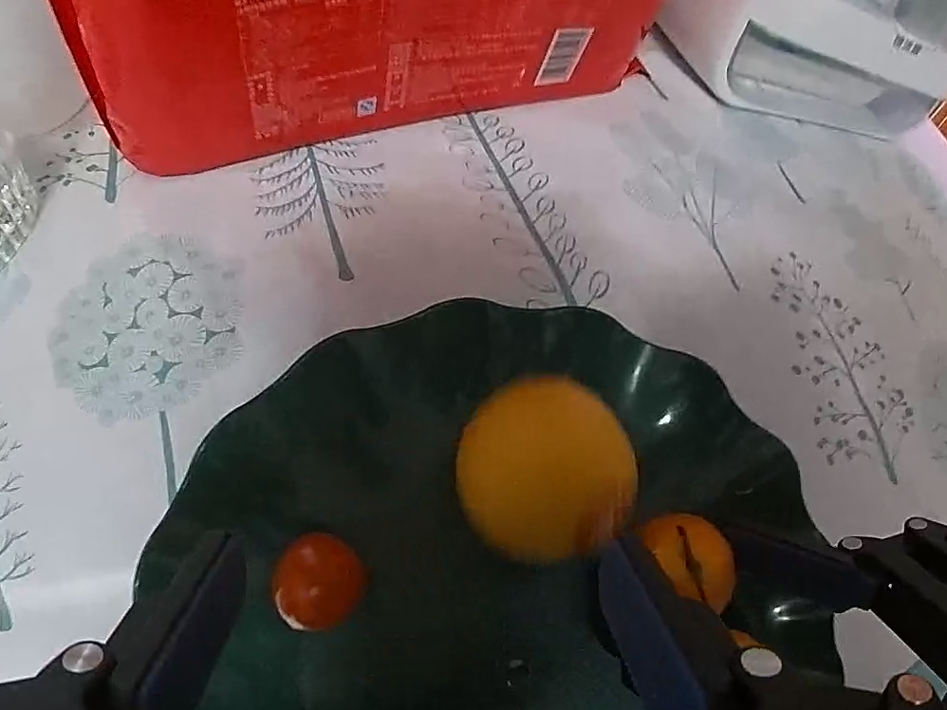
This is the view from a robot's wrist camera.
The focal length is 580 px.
How wide must the gripper open to fit around the large yellow-orange fruit near column 547, row 478? around 0.050 metres
Of the large yellow-orange fruit near column 547, row 478 and the dark green scalloped plate, which sits deeper in the scene? the dark green scalloped plate
What's the 3D distance the dark green scalloped plate near column 468, row 659 to the large yellow-orange fruit near column 547, row 478? around 0.071 metres
